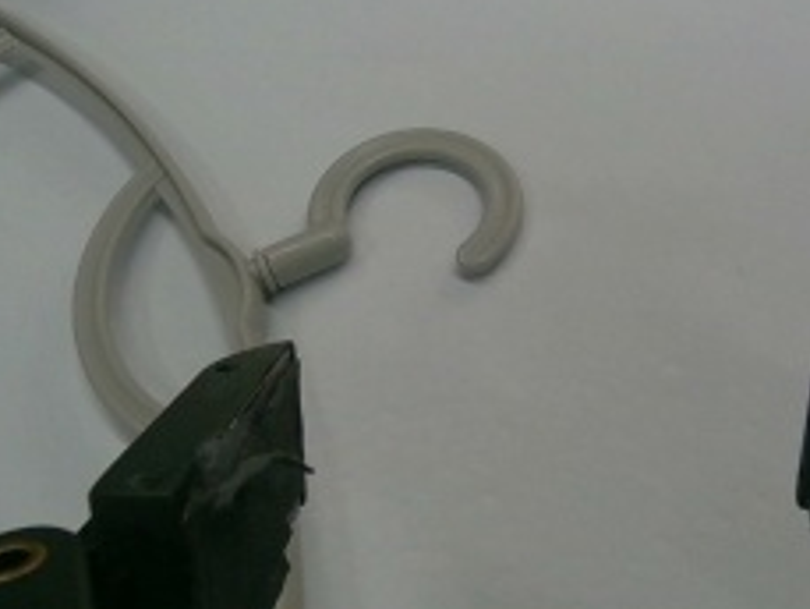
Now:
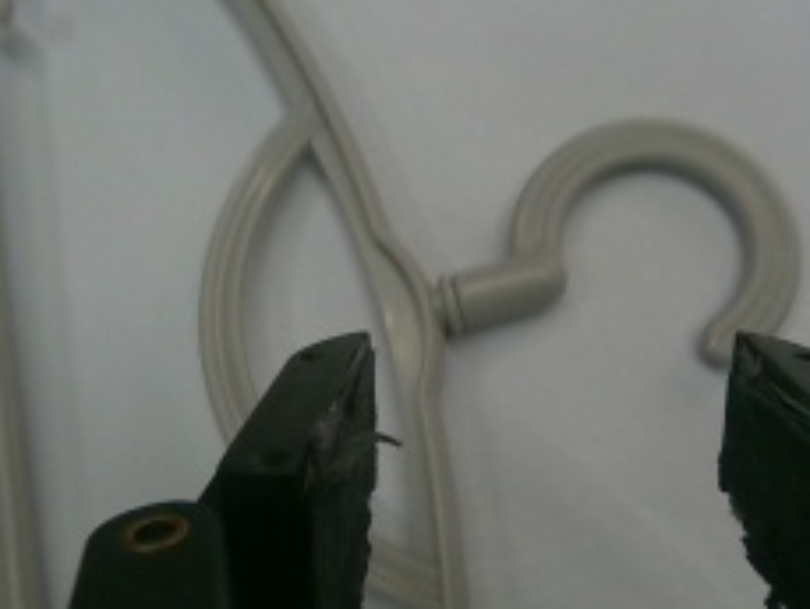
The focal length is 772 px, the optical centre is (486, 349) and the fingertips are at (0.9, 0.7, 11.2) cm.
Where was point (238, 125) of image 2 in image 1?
[101, 192]
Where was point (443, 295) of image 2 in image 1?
[257, 262]
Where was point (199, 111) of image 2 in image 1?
[71, 188]
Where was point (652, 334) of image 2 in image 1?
[423, 269]
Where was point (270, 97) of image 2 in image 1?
[123, 165]
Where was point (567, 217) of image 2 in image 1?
[352, 201]
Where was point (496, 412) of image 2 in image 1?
[312, 349]
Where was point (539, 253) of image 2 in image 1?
[329, 222]
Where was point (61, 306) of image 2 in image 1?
out of view
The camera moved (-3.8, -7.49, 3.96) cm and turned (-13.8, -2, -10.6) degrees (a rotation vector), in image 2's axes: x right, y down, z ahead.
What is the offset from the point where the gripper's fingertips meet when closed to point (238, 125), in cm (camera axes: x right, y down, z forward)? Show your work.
Same point in image 1: (101, 192)
Lens distortion: small
Corrected for the turn = (101, 192) rotated by (13.8, 2, 10.6) degrees = (155, -84)
Shift in y = -84 - 125 = -209 px
Pixels from centre = -84 - 349 = -433 px
Depth = (focal length * move down - pixels from centre * move ahead) / shift = (772 * (-7.49) - (-433) * 3.96) / (-209) = (-5782.28 - (-1714.68)) / (-209) = -4067.6 / (-209) = 19.5 cm
Right of the camera = (x - centre x) * depth / focal length = (238 - 486) * 19.5 / 772 = -6.3 cm
Down from the camera = (y - centre y) * depth / focal length = (125 - 349) * 19.5 / 772 = -5.7 cm
From the fingertips = (right, down, depth) - fingertips = (-6.3, -5.7, 19.5) - (0.9, 0.7, 11.2) = (-7.2, -6.4, 8.3) cm
Between the fingers? no
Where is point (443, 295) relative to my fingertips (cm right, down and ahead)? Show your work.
Same point in image 1: (257, 262)
Lens distortion: small
Corrected for the turn = (257, 262) rotated by (13.8, 2, 10.6) degrees = (311, 26)
Shift in y = 26 - 295 = -269 px
Pixels from centre = 26 - 349 = -323 px
Depth = (focal length * move down - pixels from centre * move ahead) / shift = (772 * (-7.49) - (-323) * 3.96) / (-269) = (-5782.28 - (-1279.08)) / (-269) = -4503.2 / (-269) = 16.7 cm
Right of the camera = (x - centre x) * depth / focal length = (443 - 486) * 16.7 / 772 = -0.9 cm
Down from the camera = (y - centre y) * depth / focal length = (295 - 349) * 16.7 / 772 = -1.2 cm
From the fingertips = (right, down, depth) - fingertips = (-0.9, -1.2, 16.7) - (0.9, 0.7, 11.2) = (-1.8, -1.9, 5.5) cm
Between the fingers? no
